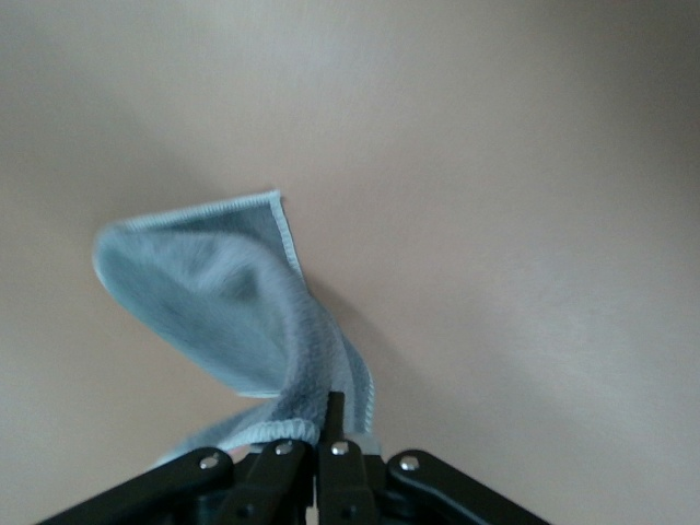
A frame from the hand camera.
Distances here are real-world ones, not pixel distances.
[request] I'd like to know the distance between pixel (126, 190) and pixel (350, 241).
[reply] 0.145 m
[request] I'd like to know the distance between pixel (131, 386) and pixel (293, 98).
[reply] 0.223 m
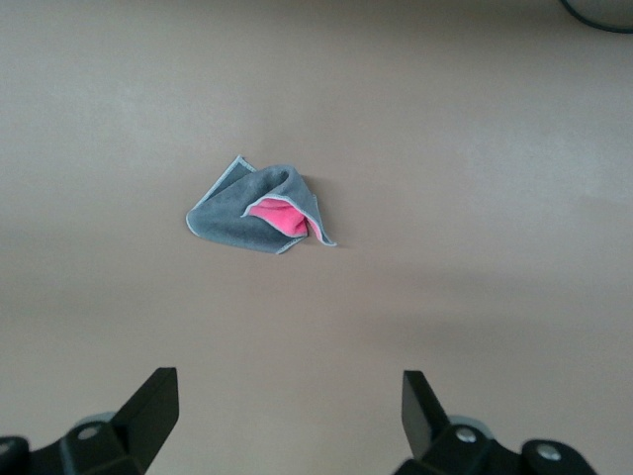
[request] I'd like to know the distance between pixel (575, 169) and pixel (549, 26).
[reply] 0.202 m
[request] I'd like to know the distance between pixel (362, 434) and pixel (219, 116).
[reply] 0.530 m
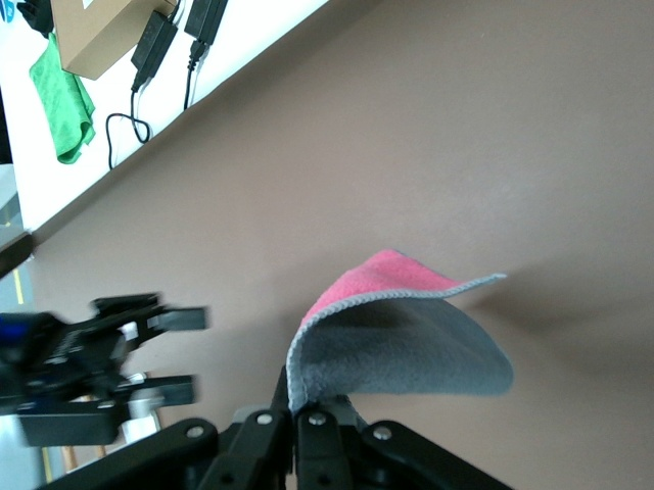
[request] I'd like to know the distance between pixel (224, 468) and pixel (242, 311).
[reply] 0.563 m
[request] I'd like to know the distance between pixel (604, 273) and pixel (345, 221).
[reply] 0.297 m
